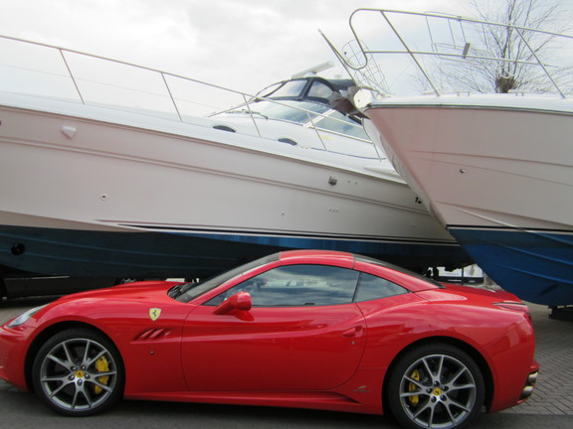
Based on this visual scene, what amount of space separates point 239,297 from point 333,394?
0.93 m

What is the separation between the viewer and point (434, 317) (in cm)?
354

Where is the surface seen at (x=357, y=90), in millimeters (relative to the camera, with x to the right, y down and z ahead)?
(1092, -1903, 7896)

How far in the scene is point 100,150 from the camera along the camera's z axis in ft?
21.7

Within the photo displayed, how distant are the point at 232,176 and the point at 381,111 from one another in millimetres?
2270

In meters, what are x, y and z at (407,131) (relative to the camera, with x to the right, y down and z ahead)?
(1.61, -1.10, 6.84)

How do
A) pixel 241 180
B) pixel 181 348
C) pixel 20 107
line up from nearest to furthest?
pixel 181 348 < pixel 20 107 < pixel 241 180

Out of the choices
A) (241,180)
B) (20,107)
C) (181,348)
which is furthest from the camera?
(241,180)

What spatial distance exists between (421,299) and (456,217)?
12.5ft

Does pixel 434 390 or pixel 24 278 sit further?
pixel 24 278

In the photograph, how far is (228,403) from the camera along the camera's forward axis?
3.56 metres

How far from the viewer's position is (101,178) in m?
6.68

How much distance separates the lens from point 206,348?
3.46m

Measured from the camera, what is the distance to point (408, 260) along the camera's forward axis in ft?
31.6

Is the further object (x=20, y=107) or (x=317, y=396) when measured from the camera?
(x=20, y=107)

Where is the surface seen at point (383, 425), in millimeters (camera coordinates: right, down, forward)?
(687, 1499, 3646)

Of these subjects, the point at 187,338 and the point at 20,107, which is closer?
the point at 187,338

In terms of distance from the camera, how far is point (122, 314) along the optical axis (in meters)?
3.58

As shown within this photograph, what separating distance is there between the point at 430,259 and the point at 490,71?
12.2ft

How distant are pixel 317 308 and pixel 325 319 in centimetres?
10

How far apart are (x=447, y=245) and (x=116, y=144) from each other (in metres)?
6.32

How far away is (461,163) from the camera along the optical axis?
685cm

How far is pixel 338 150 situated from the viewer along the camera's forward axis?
906 centimetres
